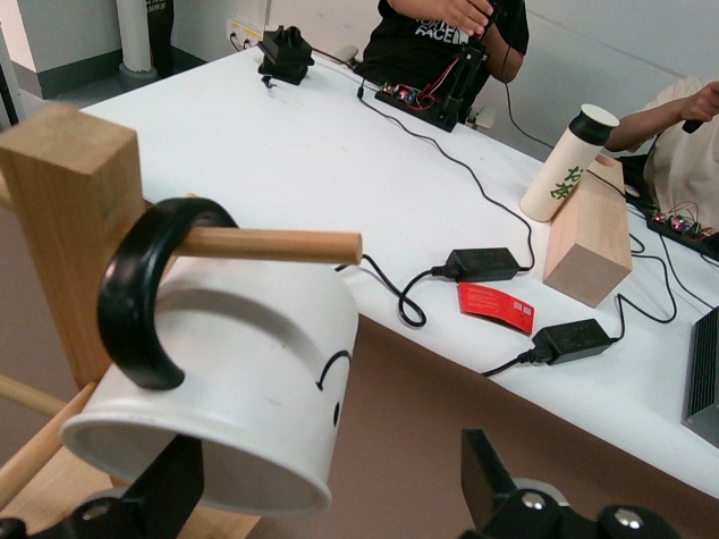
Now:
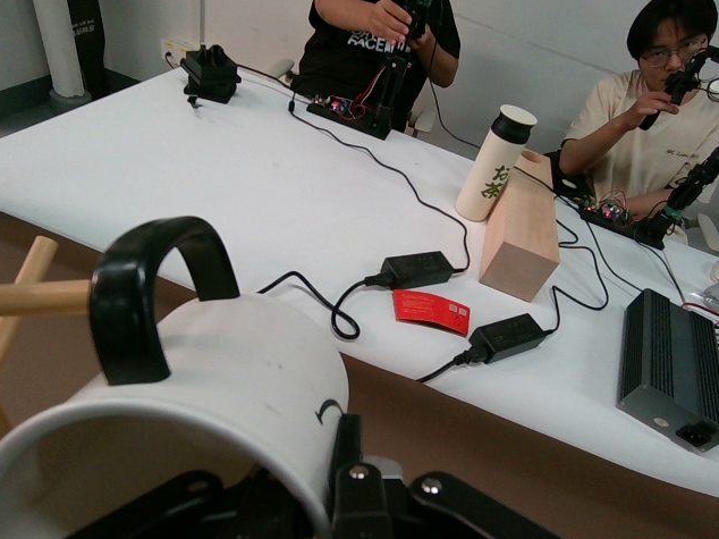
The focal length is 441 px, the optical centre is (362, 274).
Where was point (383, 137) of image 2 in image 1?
[449, 130]
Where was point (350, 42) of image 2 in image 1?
[419, 32]
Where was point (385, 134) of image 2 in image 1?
[451, 126]
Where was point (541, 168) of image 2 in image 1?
[613, 172]
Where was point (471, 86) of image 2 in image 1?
[534, 85]
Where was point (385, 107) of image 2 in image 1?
[454, 99]
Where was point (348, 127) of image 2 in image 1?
[415, 117]
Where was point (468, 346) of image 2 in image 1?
[532, 346]
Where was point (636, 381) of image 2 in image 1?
[707, 400]
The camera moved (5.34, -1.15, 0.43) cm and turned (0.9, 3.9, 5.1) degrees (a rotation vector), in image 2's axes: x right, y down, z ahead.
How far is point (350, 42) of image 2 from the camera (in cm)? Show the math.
In image 1: (419, 32)
Lens distortion: small
Corrected for the turn = (419, 32) rotated by (-0.9, -3.9, -5.1) degrees = (367, 39)
Disparity in x = 367 − 350 = 17 px
Pixels from centre = 367 − 362 = 5 px
Depth = (focal length × move right − pixels from centre × move ahead) ÷ disparity = (441 × 5.34 − 5 × 0.43) ÷ 17 = (2354.94 − 2.15) ÷ 17 = 2352.79 ÷ 17 = 138.4 cm
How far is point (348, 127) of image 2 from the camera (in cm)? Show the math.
In image 1: (415, 117)
Lens distortion: small
Corrected for the turn = (415, 117) rotated by (-0.9, -3.9, -5.1) degrees = (371, 123)
Disparity in x = 371 − 348 = 23 px
Pixels from centre = 371 − 362 = 9 px
Depth = (focal length × move right − pixels from centre × move ahead) ÷ disparity = (441 × 5.34 − 9 × 0.43) ÷ 23 = (2354.94 − 3.87) ÷ 23 = 2351.07 ÷ 23 = 102.2 cm
